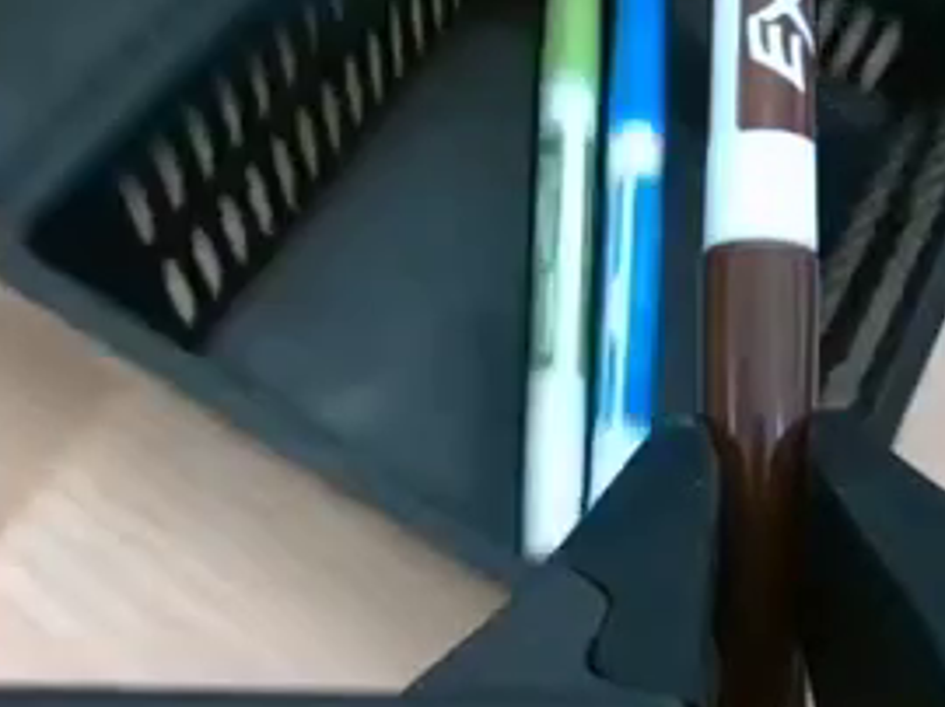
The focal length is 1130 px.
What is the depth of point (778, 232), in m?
0.112
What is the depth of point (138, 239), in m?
0.170
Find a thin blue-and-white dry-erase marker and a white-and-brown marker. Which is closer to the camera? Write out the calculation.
Thin blue-and-white dry-erase marker: pixel (628, 365), depth ≈ 19.1 cm
White-and-brown marker: pixel (757, 246), depth ≈ 11.1 cm
Comparison: 11.1 < 19.1
Answer: white-and-brown marker
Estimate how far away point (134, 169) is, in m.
0.162
